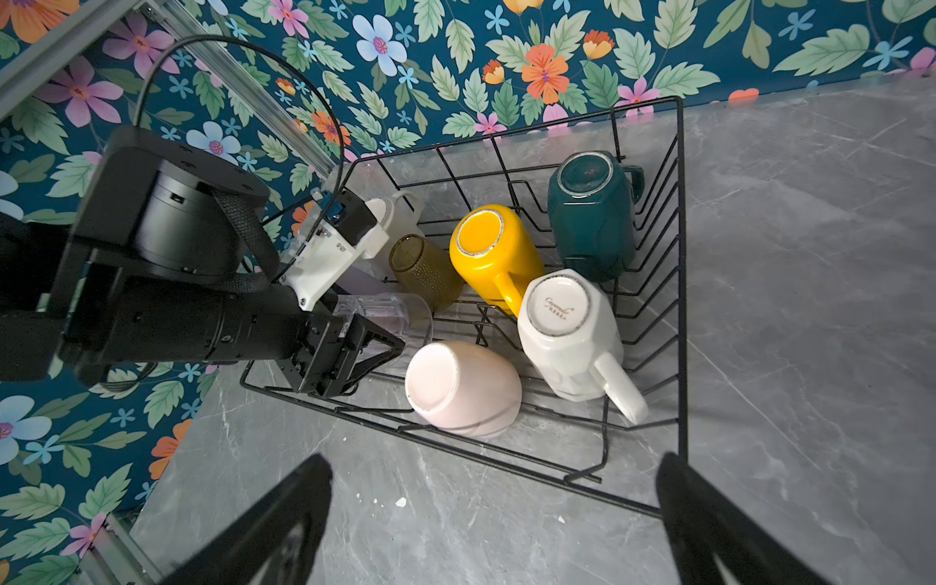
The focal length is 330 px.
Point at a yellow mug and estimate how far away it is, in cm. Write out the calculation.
Position in the image: (492, 250)
Edge pixels: (470, 286), (526, 232)
Size in pixels = √((526 - 470)² + (286 - 232)²) = 78 px
Actual size ≈ 7.2 cm
Depth = focal length · actual size / size in pixels = 330 · 7.2 / 78 = 30.5 cm
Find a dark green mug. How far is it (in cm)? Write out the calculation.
Position in the image: (593, 193)
Edge pixels: (547, 209), (631, 220)
Size in pixels = √((631 - 547)² + (220 - 209)²) = 85 px
Actual size ≈ 7.4 cm
Depth = focal length · actual size / size in pixels = 330 · 7.4 / 85 = 28.7 cm
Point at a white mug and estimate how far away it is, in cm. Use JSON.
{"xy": [463, 382], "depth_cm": 25.9}
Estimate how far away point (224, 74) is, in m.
0.635
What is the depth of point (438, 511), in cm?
34.2
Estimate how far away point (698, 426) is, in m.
0.284
